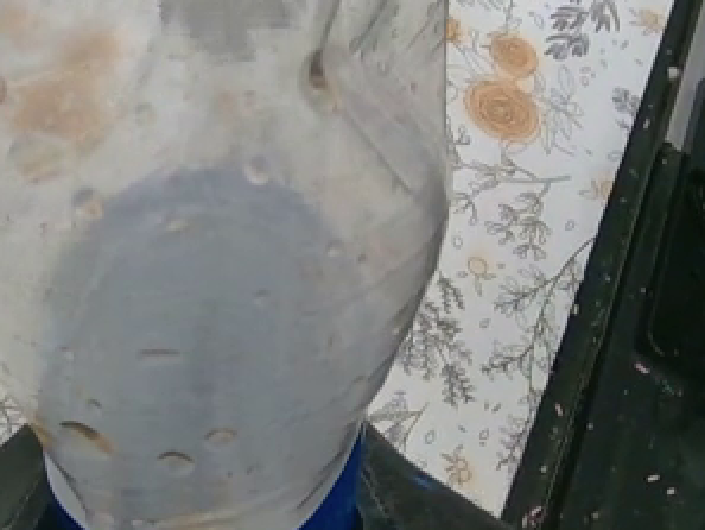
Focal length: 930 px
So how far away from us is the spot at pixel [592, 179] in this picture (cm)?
47.0
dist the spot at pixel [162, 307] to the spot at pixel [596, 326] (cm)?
38.0
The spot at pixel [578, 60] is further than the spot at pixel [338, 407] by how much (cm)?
43.6
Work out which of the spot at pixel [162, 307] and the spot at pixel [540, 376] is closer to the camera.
spot at pixel [162, 307]
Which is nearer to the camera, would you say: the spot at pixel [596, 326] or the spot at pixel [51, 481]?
spot at pixel [51, 481]
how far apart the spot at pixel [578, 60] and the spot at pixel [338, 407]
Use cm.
46.7
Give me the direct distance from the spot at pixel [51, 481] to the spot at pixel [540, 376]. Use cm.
32.1
